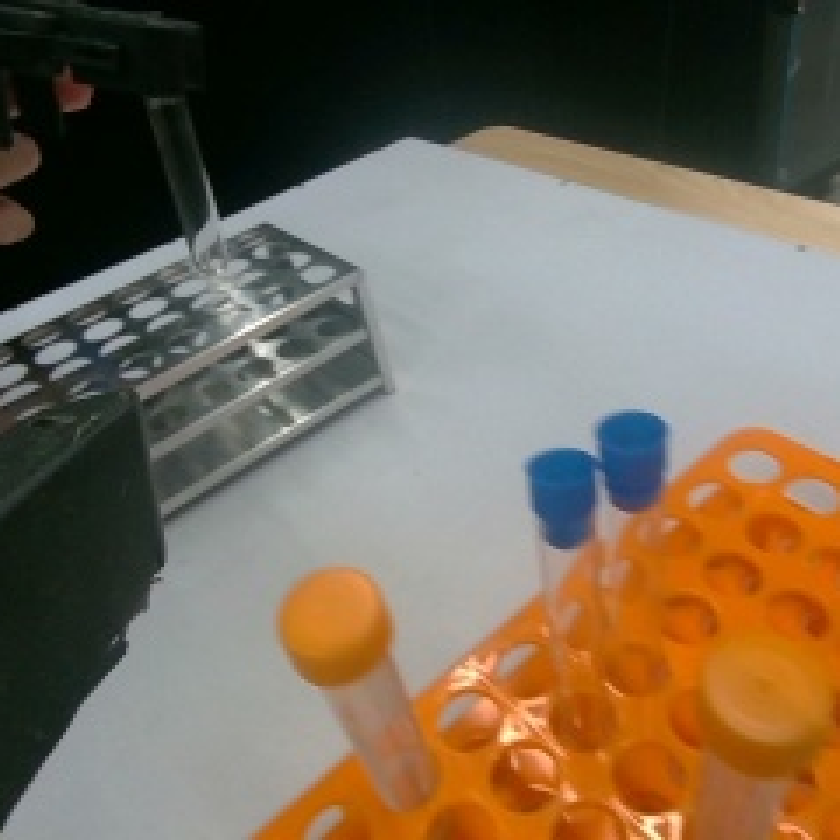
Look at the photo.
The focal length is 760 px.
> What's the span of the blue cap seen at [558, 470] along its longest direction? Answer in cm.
2.2 centimeters end to end.
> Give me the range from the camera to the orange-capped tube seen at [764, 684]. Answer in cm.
Maybe 11.9 centimeters.
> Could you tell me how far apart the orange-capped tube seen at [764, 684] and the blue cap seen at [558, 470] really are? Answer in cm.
It comes to 6.5 centimeters.
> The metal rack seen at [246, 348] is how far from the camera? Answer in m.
About 0.358 meters from the camera.
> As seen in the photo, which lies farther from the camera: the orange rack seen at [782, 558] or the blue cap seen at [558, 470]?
The orange rack.
